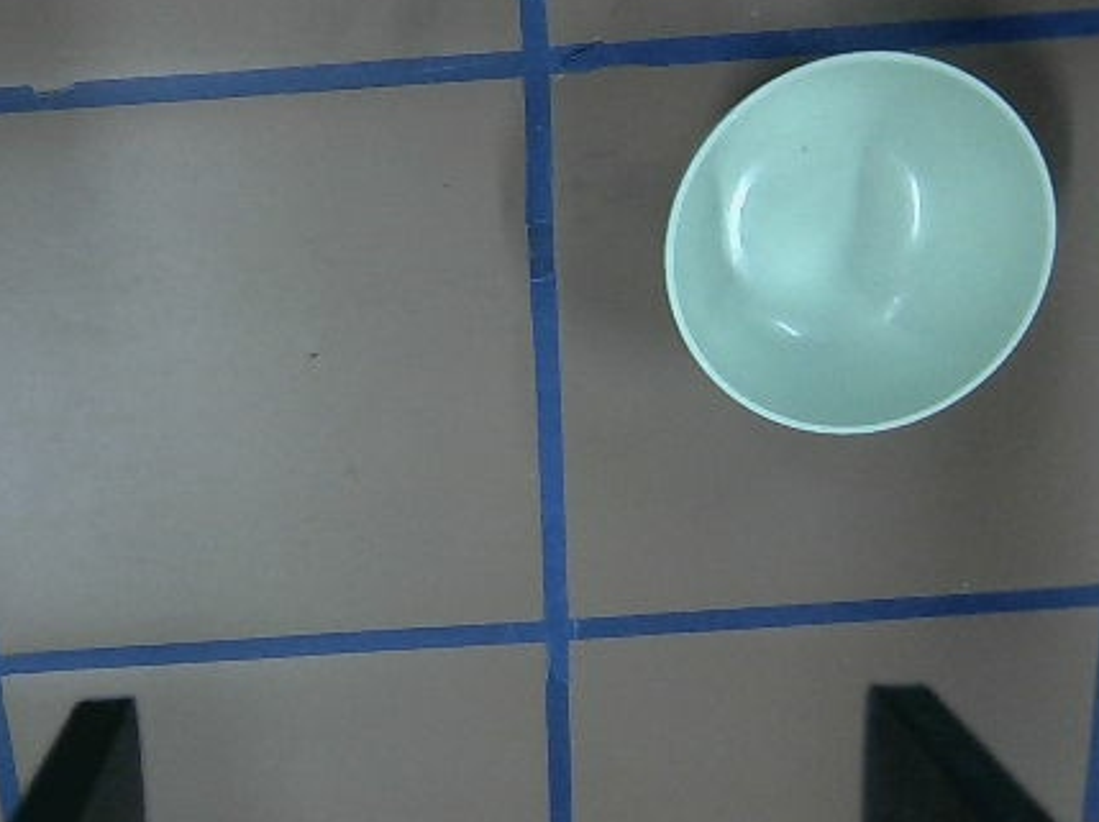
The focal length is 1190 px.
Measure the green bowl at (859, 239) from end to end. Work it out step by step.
Physical size ≈ 13.4 cm
Edge pixels: (720, 383), (1002, 101)
Size in the image = √((1002 - 720)² + (383 - 101)²) = 399 px
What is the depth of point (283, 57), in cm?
44.9
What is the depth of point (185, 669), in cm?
51.3
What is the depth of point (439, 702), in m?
0.517
